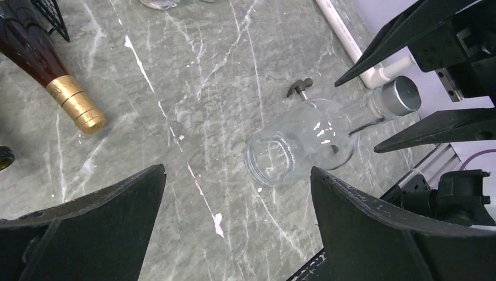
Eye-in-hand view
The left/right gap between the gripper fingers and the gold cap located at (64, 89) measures 19.2 centimeters left.
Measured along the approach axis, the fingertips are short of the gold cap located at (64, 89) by 13.1 centimeters.
